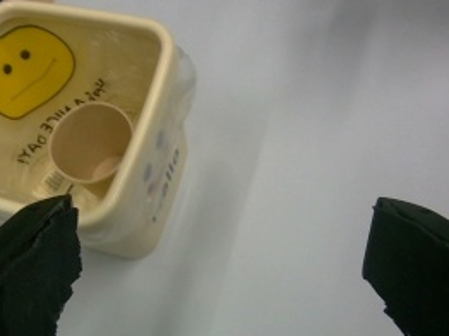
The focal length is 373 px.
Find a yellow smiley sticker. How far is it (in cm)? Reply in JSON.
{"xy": [30, 71], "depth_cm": 32.4}
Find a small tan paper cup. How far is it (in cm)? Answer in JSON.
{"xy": [89, 144], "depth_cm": 35.0}
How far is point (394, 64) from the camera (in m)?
0.391
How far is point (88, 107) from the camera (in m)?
0.317
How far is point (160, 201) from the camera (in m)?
0.321
